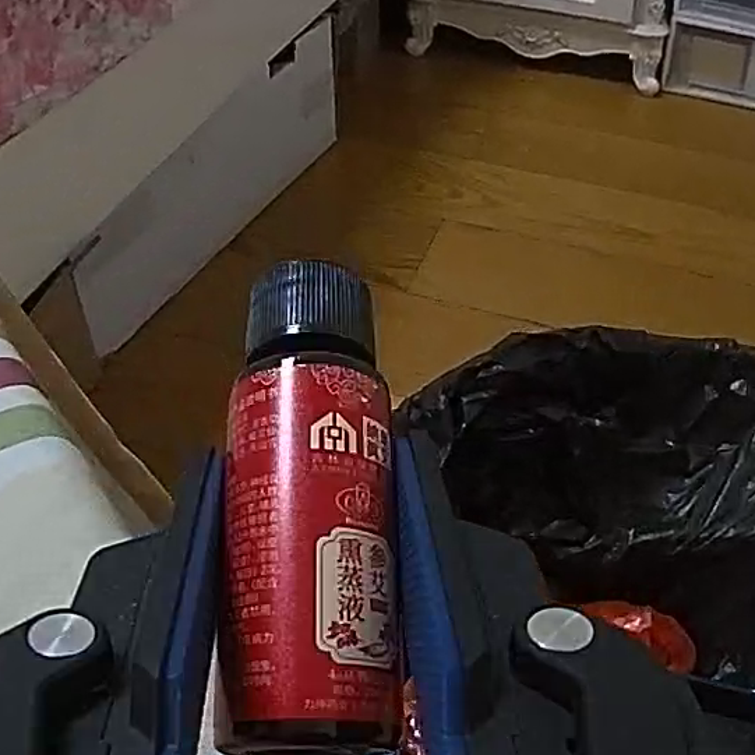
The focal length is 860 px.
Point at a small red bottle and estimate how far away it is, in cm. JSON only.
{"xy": [306, 627], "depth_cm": 9.2}
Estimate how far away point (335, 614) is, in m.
0.093
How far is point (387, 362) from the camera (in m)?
1.103
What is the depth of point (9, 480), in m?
0.184
